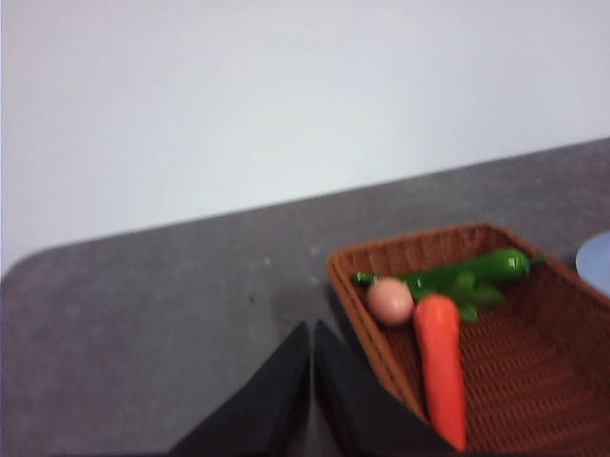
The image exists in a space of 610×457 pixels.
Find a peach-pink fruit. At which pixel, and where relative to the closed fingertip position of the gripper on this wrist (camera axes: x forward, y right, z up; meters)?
(390,301), offset (0.268, 0.069, -0.036)

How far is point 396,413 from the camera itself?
0.076 metres

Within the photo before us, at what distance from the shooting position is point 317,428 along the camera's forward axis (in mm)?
331

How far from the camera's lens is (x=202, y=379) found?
0.395m

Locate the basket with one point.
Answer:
(382, 277)

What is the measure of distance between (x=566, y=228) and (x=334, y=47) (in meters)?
0.427

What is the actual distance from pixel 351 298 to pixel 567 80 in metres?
0.700

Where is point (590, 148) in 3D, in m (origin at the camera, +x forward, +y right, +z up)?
(0.836, 0.534, 0.156)

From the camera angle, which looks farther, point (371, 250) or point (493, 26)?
point (493, 26)

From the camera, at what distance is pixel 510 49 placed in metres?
0.752

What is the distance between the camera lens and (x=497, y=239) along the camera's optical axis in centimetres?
45.4

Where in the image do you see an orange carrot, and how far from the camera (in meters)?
(443,367), 0.321 meters

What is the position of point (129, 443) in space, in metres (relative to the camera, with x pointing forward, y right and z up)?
(0.340, -0.143, -0.168)

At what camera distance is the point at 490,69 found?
0.757 meters

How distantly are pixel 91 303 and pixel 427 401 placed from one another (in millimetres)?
419

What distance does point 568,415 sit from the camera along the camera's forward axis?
1.000 ft

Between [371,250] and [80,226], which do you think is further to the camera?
[80,226]

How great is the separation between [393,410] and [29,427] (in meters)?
0.406

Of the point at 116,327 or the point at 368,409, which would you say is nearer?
the point at 368,409

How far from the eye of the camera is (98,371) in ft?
1.373
